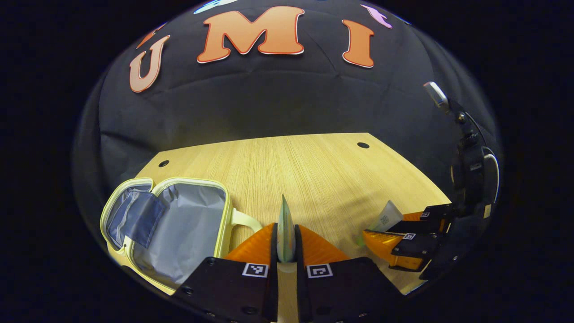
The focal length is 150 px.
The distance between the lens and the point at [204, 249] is 19.0 cm.
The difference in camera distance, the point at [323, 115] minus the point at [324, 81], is 10.2 cm.
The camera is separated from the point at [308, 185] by 34.8 cm.
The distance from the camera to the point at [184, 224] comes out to 23.2 cm.
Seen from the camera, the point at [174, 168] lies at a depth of 43.6 cm.
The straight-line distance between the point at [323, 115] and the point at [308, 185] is 36.5 cm.
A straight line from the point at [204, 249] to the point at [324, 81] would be 66.4 cm long.
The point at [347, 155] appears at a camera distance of 46.2 cm.
